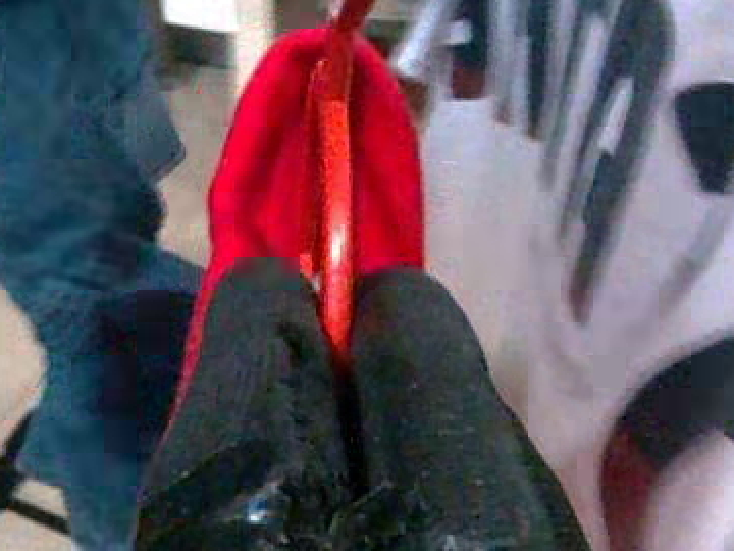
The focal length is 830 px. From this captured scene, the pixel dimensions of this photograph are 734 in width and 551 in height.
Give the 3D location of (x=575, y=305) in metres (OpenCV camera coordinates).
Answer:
(0.076, 0.010, 0.314)

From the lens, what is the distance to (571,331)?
1.040ft

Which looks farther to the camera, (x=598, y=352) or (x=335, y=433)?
(x=598, y=352)

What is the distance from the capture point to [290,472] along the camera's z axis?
0.059 metres

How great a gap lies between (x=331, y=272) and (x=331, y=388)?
0.018 m

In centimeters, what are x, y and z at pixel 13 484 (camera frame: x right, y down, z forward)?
(-41.6, 24.6, 92.6)

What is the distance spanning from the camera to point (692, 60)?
24.5cm

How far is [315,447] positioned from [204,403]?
0.010 m

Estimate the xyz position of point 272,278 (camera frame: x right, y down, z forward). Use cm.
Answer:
(-1.0, 0.0, 8.2)

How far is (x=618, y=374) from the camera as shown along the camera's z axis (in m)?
0.282

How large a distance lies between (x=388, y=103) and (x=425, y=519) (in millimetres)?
80

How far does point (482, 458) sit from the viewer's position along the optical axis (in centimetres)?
6.4

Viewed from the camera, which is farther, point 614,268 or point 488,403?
point 614,268

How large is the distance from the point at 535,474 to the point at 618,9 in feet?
0.801

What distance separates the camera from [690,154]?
0.819ft

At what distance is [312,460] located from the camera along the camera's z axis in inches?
2.43

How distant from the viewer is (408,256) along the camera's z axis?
13.2 centimetres

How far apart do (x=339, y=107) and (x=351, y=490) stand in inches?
2.25

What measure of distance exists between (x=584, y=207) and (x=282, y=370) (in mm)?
254

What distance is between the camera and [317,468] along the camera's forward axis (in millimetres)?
62

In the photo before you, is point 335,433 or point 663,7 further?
point 663,7
